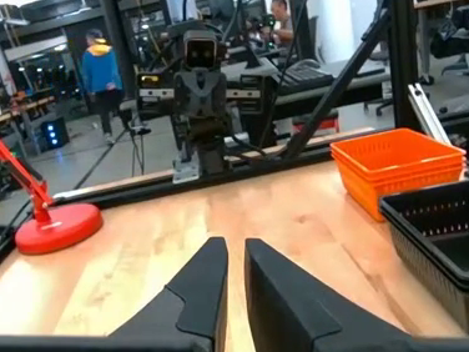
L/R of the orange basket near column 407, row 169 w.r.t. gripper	Right
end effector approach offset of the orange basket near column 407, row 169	345mm
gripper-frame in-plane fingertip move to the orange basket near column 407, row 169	230mm right / 78mm down
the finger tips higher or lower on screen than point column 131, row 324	Higher
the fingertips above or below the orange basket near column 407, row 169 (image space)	Below
